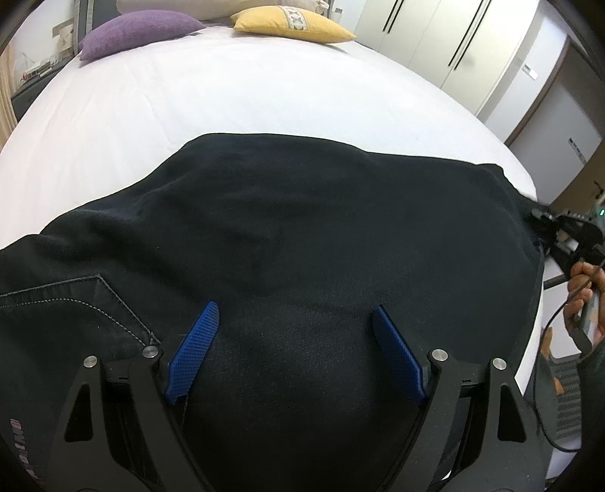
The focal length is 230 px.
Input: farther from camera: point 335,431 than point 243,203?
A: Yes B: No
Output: B
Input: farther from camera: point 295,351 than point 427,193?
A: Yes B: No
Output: B
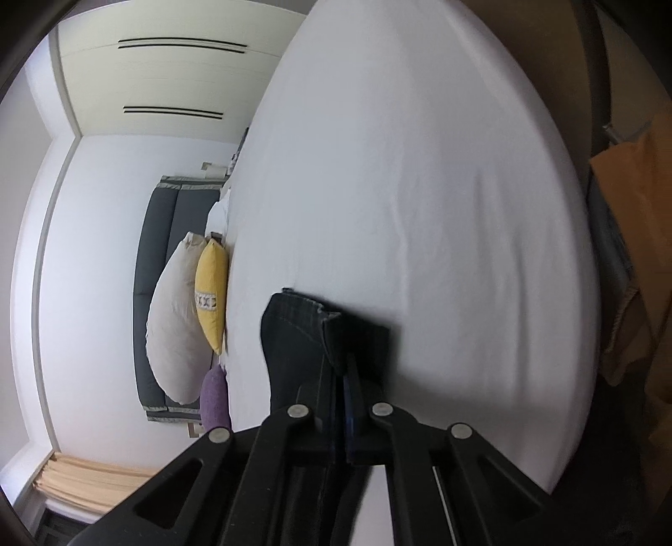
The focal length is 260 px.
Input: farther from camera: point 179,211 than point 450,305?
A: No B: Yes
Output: B
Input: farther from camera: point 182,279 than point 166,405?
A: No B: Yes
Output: A
